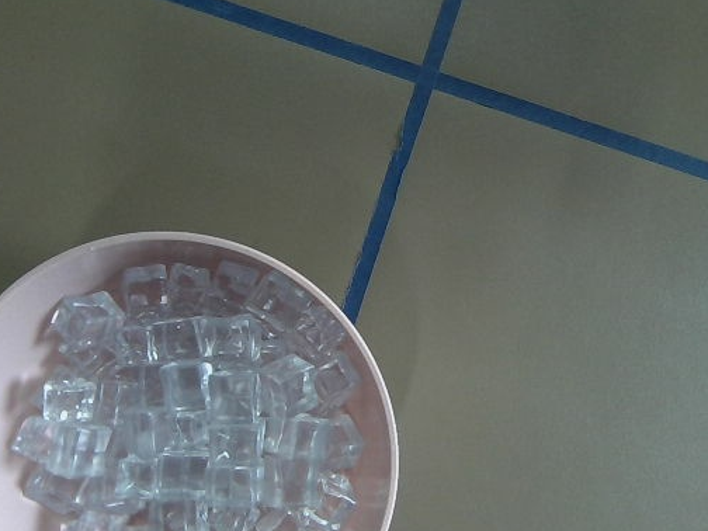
Verify: the point at (392, 79) has smaller depth from the camera than the pinkish-brown bowl at (20, 309). True or false?
=> False
Verify: the point at (277, 422) has smaller depth from the camera than the point at (83, 79). True or false?
=> True
Estimate the distance from the camera to the point at (253, 73). Measure in cm.
=> 37.3 cm
What's the depth of the point at (524, 48) in this frame in cm?
=> 36.7 cm
What's the distance between the pinkish-brown bowl at (20, 309) and the point at (408, 249) in cm?
=> 19.8 cm
Quick one: depth of the point at (221, 224) in cm?
=> 37.9 cm
How far off is the point at (253, 73) from the point at (277, 422) in cm?
=> 19.4 cm
Give me the range from the camera to the point at (408, 249). Measure in cm.
=> 37.6 cm
